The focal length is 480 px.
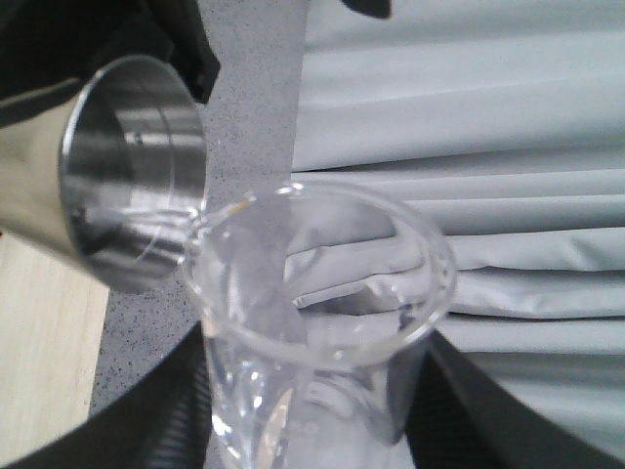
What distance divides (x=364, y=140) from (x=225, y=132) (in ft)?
0.742

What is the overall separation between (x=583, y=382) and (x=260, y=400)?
0.516 m

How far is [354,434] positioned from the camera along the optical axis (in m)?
0.111

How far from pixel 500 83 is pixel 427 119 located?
0.102 metres

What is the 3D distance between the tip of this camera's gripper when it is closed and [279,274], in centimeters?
4.4

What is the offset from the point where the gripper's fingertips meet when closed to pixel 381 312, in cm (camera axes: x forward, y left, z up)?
(3.6, -2.0, 0.4)

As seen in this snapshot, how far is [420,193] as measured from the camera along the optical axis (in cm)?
58.8

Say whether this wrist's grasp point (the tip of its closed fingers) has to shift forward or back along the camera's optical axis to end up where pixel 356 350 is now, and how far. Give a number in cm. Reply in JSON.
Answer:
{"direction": "back", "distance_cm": 2.9}

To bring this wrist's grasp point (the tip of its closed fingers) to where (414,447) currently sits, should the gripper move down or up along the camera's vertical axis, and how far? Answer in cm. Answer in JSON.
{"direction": "down", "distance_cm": 1.7}

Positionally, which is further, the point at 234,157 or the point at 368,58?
the point at 368,58

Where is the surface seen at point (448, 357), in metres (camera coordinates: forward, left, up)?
(0.093, -0.026, -0.026)

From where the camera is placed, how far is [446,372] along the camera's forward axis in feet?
0.286

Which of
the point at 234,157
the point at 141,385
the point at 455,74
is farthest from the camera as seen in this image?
the point at 455,74

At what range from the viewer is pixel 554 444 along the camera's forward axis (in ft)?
0.218

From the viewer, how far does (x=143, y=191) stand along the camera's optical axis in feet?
0.370

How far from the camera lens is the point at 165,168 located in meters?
0.114

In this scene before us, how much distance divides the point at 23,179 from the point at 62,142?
0.038 ft

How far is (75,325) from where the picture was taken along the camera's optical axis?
276 mm

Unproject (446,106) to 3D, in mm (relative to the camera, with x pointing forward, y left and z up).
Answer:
(618, -168, 151)

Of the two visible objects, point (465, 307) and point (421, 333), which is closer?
point (421, 333)

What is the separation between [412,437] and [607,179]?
52.5 centimetres

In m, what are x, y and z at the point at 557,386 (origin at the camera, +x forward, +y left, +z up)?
(0.505, -0.252, -0.170)

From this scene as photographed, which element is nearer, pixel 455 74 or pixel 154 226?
pixel 154 226

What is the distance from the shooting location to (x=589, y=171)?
53.8cm

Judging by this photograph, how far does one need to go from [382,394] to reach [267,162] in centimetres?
49.7

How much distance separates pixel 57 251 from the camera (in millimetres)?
86

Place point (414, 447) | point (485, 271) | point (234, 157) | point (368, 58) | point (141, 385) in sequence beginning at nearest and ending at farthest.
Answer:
point (141, 385) < point (414, 447) < point (234, 157) < point (485, 271) < point (368, 58)
